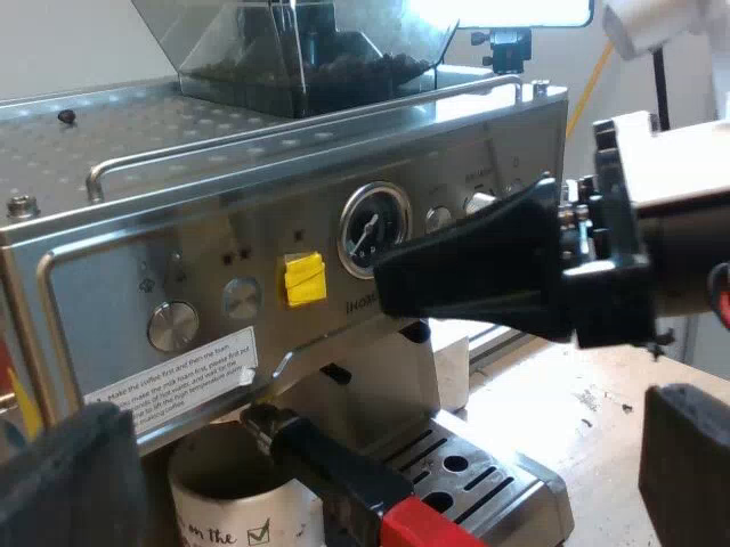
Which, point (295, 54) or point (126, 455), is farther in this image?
point (295, 54)

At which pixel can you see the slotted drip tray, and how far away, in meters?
(456, 457), 0.510 meters

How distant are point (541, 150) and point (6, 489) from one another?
356 mm

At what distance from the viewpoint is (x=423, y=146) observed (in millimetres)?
328

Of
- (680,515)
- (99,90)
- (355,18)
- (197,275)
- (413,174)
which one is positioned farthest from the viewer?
(99,90)

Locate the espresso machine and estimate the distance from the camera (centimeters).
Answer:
[228,262], 26.2 centimeters

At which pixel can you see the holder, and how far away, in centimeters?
[325, 457], 29.9 centimeters

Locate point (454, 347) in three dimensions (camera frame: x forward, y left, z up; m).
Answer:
(0.632, -0.073, -0.051)

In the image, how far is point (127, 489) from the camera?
11.6 centimetres

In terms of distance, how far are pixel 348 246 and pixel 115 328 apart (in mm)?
109

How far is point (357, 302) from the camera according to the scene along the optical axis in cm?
32.1

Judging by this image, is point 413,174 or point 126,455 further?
point 413,174

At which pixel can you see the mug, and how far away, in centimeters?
(234, 507), 34.5 centimeters

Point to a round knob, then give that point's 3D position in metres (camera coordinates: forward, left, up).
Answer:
[173, 325], at (0.254, 0.073, -0.013)

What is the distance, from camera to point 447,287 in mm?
240

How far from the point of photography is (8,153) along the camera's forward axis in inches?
11.67

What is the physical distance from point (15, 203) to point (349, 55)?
0.672 ft

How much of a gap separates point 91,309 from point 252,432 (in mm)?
127

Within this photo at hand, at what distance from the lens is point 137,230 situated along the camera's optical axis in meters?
0.233

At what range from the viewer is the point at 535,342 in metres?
0.779

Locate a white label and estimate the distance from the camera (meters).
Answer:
[172,382], 0.261 meters

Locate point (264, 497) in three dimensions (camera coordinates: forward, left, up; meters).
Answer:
(0.347, 0.055, -0.104)

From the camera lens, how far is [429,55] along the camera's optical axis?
413 mm
